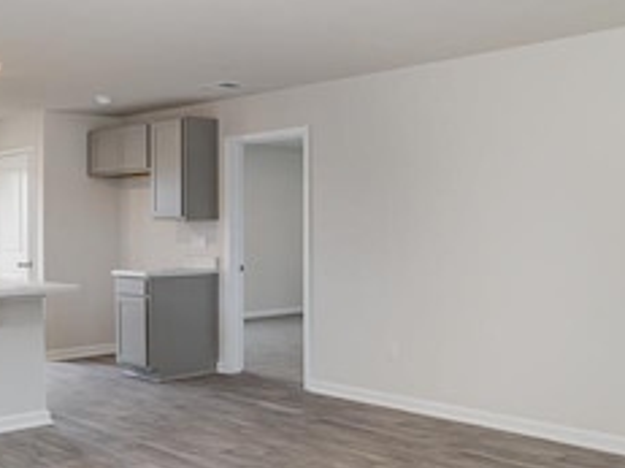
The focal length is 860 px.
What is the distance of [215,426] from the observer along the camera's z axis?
5.44 m

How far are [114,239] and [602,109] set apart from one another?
5259 millimetres

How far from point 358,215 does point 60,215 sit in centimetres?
332

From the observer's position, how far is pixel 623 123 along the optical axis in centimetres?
464

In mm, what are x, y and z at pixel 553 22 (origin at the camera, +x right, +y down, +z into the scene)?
(1271, -1106, 4528)

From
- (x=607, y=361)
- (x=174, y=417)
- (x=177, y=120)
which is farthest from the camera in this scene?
(x=177, y=120)

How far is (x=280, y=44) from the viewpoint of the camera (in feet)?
16.6

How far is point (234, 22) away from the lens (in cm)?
455

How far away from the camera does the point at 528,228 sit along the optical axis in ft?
16.7

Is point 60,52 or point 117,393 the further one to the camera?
point 117,393

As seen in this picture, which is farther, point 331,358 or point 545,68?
point 331,358

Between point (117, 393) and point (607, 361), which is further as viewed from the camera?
point (117, 393)

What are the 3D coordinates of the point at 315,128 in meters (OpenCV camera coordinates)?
(0.03, -0.78, 6.45)

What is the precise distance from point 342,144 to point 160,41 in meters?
1.67

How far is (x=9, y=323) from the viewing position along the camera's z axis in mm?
5453

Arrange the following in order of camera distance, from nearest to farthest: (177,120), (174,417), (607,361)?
1. (607,361)
2. (174,417)
3. (177,120)

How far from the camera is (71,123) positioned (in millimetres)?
8227

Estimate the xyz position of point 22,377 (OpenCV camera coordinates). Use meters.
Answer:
(-1.83, 0.91, 5.52)

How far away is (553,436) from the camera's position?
4.92 meters

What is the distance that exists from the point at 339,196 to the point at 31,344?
233 centimetres

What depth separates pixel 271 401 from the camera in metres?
6.15

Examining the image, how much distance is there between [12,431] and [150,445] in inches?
38.5

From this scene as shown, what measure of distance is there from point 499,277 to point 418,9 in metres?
1.80
